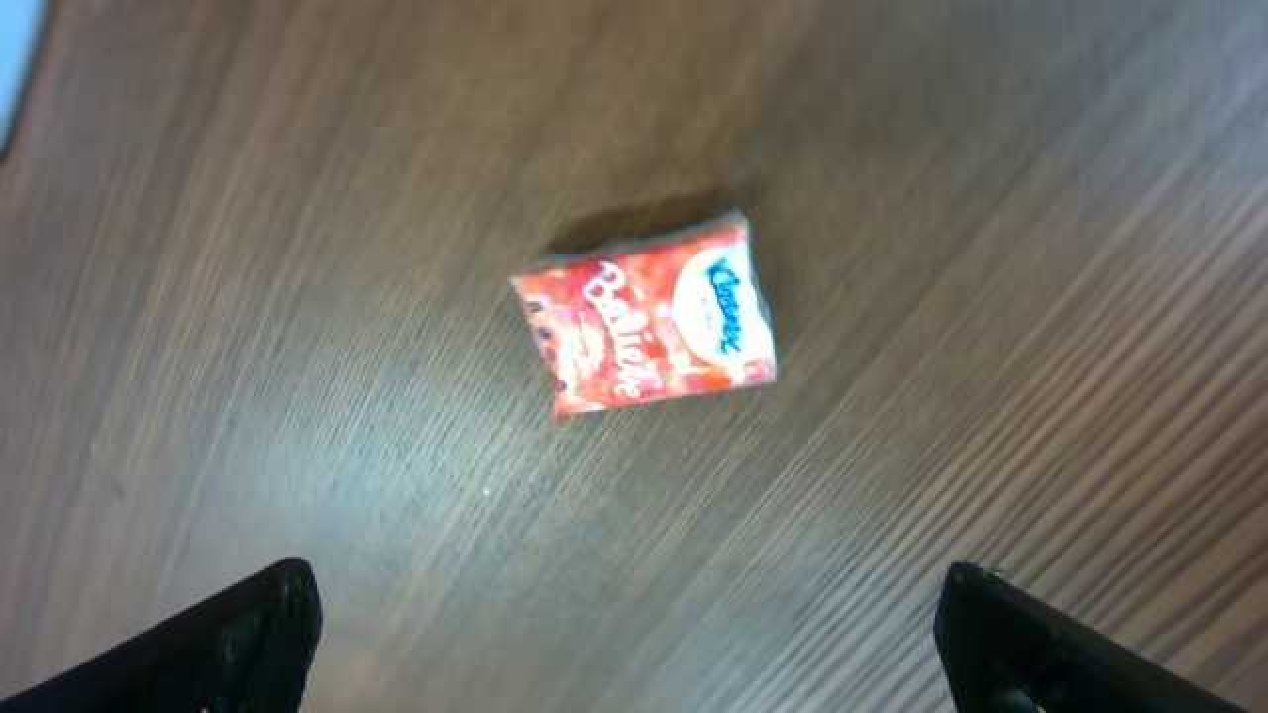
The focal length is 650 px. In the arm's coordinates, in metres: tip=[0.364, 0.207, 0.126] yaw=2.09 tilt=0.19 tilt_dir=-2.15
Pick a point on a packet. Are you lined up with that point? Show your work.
Packet: pixel (648, 315)
Spot straight below the gripper: (659, 382)
Offset right in the picture ≈ -0.004 m
Offset up in the picture ≈ 0.022 m
Picture right, in the arm's axes = (cos(yaw), sin(yaw)) = (cos(2.09), sin(2.09)) = (-0.496, 0.868)
Picture up, in the arm's axes = (-sin(yaw), cos(yaw)) = (-0.868, -0.496)
Move = offset right · picture right + offset up · picture up = -0.004 · (-0.496, 0.868) + 0.022 · (-0.868, -0.496) = (-0.017, -0.014) m
New position = tip + move = (0.364, 0.207) + (-0.017, -0.014) = (0.347, 0.193) m
Distance to move = √((-0.017)² + (-0.014)²) = 0.022 m
Lined up (within 0.02 m)? 0.022 ≥ 0.02, so no
